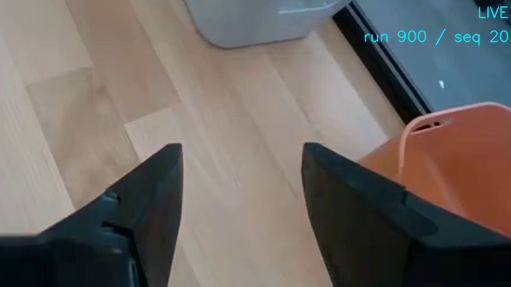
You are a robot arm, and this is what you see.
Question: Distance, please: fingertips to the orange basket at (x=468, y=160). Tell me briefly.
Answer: Measured at the fingertips, my distance to the orange basket at (x=468, y=160) is 28.5 centimeters.

